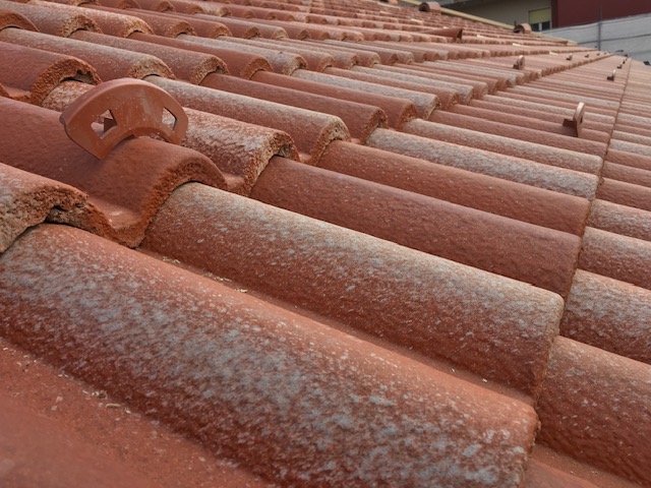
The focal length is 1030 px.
- what depth is the red clay tile located at (363, 283) at
No need to be exact.
- about 749 millimetres
